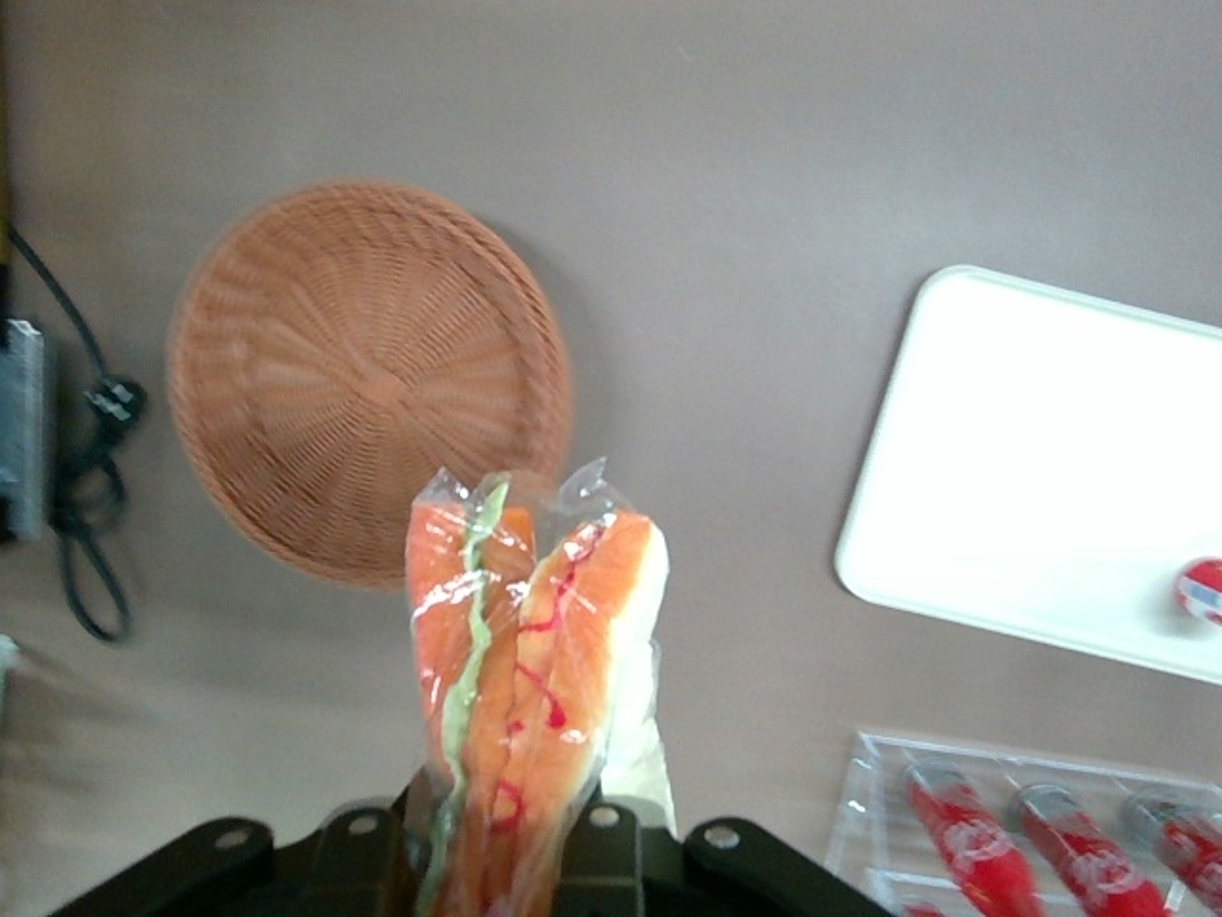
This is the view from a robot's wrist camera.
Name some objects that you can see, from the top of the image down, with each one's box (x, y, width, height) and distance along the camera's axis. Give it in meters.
- round wicker basket: [168, 181, 405, 407], 0.564 m
- white rectangular tray: [836, 267, 386, 417], 0.570 m
- clear plastic tray: [825, 734, 397, 183], 0.637 m

